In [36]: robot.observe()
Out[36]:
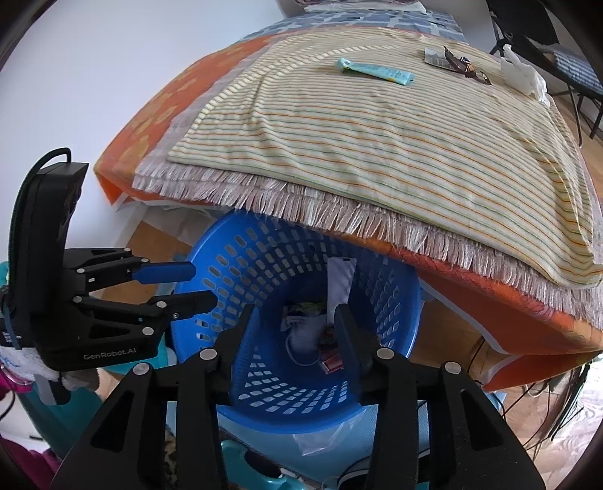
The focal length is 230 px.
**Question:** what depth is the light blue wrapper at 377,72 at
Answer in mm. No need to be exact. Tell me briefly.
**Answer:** Estimated at 212 mm.

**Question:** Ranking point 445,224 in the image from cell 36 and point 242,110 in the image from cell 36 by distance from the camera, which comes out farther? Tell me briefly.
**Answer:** Looks like point 242,110 in the image from cell 36.

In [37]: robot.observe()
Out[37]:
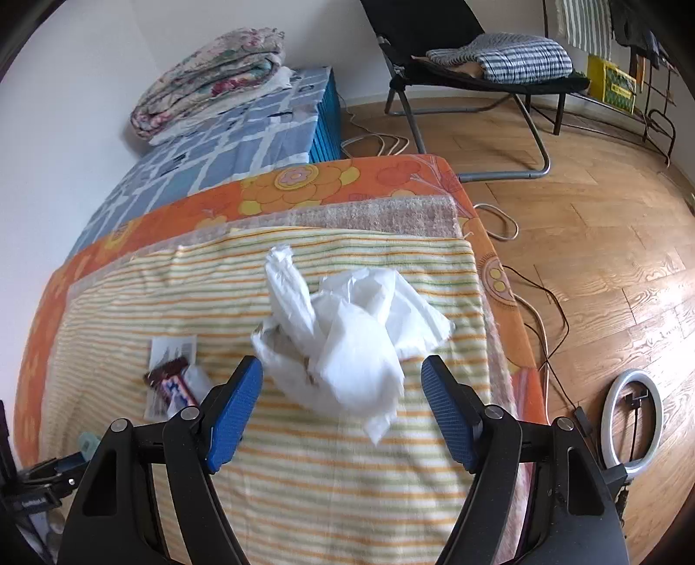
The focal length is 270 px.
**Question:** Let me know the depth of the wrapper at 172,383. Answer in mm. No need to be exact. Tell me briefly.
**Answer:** Estimated at 164 mm.

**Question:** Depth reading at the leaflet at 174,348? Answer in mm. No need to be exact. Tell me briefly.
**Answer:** I'd say 200 mm.

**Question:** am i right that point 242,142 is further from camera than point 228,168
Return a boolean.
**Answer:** true

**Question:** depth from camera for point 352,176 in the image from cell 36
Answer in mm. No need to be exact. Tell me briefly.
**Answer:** Roughly 167 mm from the viewpoint.

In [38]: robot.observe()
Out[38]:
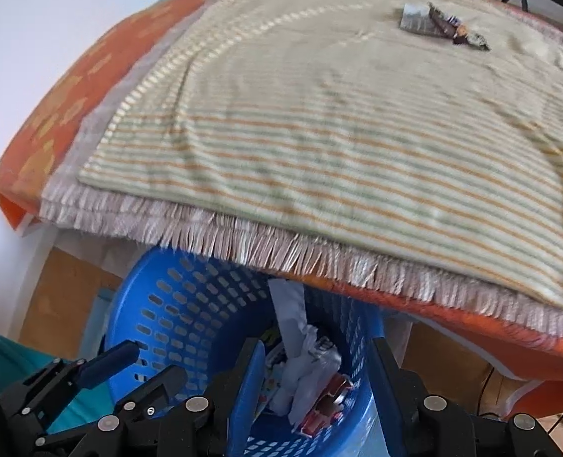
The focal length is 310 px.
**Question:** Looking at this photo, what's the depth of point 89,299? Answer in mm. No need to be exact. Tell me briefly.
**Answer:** Depth: 618 mm.

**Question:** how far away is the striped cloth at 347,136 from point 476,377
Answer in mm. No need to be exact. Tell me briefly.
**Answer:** 414 mm

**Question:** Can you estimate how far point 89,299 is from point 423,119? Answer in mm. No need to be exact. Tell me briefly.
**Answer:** approx 744 mm

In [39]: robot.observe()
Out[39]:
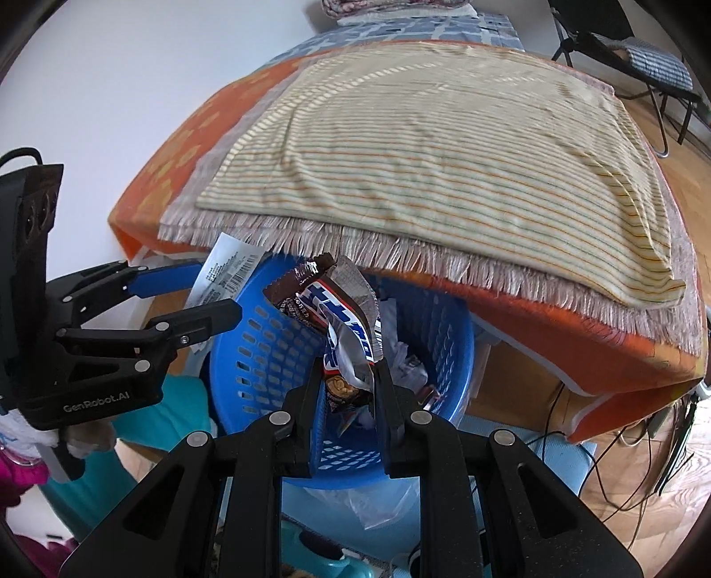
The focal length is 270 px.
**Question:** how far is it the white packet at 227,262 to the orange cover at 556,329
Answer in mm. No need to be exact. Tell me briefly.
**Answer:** That's roughly 230 mm.

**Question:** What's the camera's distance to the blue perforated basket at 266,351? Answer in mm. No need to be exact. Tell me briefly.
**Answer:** The depth is 337 mm.

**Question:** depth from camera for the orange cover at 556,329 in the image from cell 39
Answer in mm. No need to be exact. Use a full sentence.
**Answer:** The orange cover at 556,329 in the image from cell 39 sits about 144 mm away.

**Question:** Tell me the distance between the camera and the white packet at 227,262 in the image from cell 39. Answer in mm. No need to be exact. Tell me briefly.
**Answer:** It's roughly 176 mm from the lens.

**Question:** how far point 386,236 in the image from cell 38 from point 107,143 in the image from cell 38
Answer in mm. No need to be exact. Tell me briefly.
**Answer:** Estimated: 303 mm.

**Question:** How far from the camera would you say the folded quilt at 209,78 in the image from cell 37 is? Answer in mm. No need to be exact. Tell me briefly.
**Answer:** That's 719 mm.

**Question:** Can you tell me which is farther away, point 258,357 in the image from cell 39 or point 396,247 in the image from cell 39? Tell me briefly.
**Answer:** I think point 258,357 in the image from cell 39.

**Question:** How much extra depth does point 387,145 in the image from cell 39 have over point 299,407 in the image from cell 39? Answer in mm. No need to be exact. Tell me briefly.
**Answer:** By about 142 mm.

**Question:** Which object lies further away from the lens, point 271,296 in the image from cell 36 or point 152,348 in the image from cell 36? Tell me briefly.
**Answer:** Looks like point 271,296 in the image from cell 36.

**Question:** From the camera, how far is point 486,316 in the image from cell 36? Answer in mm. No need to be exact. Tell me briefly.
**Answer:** Approximately 206 mm.

